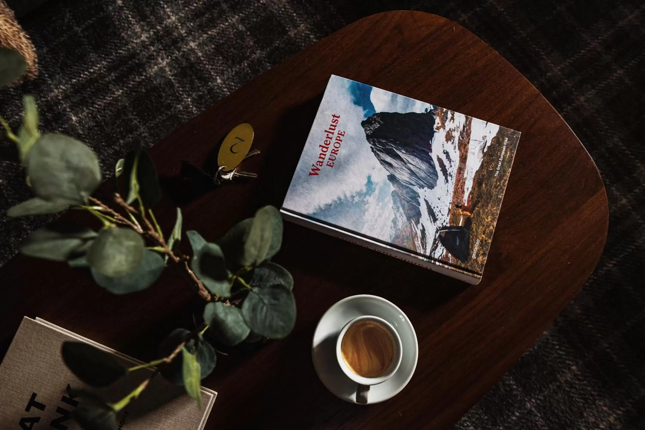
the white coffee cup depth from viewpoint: 827mm
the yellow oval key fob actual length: 79mm
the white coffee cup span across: 84mm
